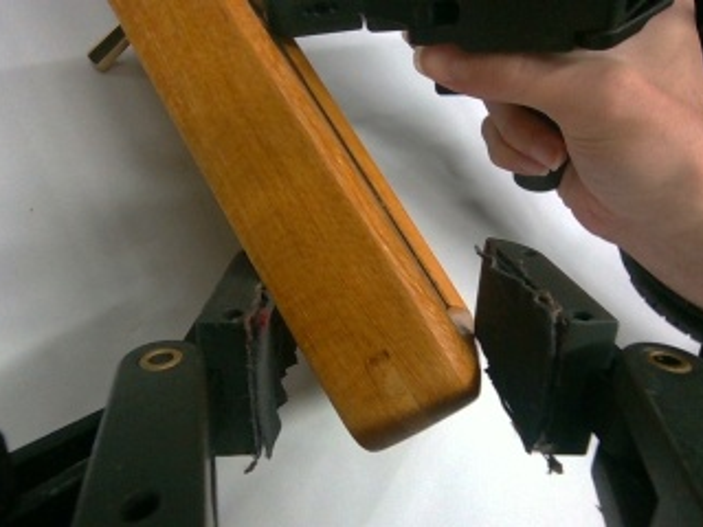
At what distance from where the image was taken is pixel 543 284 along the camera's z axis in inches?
3.30

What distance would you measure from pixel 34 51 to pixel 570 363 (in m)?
0.182

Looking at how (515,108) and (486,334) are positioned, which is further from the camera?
(515,108)

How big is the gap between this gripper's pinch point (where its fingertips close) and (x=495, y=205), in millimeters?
181

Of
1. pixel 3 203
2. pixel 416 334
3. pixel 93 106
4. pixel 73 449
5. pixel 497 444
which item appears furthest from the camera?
pixel 497 444

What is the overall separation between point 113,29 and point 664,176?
208mm

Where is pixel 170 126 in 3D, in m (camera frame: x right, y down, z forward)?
(-0.066, -0.050, 0.170)

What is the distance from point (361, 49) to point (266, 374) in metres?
0.241

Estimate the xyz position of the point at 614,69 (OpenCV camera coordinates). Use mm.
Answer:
(83, -61, 151)

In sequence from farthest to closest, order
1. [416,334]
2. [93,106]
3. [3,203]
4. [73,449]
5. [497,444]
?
[497,444] > [93,106] > [3,203] > [416,334] > [73,449]

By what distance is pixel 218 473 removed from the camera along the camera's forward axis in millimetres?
124

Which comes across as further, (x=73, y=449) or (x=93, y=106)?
(x=93, y=106)

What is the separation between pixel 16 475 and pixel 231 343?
0.105 ft

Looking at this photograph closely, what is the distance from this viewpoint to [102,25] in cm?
17.5

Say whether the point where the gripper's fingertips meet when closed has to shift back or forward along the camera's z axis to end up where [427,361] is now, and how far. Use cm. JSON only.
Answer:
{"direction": "back", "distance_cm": 2.7}

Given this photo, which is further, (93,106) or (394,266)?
(93,106)

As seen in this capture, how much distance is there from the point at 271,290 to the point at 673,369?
0.213 ft

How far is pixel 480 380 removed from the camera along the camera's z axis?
8.9 centimetres

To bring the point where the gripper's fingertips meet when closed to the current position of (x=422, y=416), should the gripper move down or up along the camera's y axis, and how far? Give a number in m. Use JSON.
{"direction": "down", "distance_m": 0.021}

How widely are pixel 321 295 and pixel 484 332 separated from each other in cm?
3.6

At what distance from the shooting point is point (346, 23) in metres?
0.159

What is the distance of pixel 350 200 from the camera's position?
9.0 cm

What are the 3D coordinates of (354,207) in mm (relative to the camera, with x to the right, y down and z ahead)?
(1, -10, 90)

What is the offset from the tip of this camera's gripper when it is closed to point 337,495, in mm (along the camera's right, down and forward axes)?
(-12, 61, 25)

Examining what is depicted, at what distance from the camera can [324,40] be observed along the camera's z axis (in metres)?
0.257

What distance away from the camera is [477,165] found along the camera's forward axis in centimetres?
28.5

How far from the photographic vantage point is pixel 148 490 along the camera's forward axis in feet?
0.158
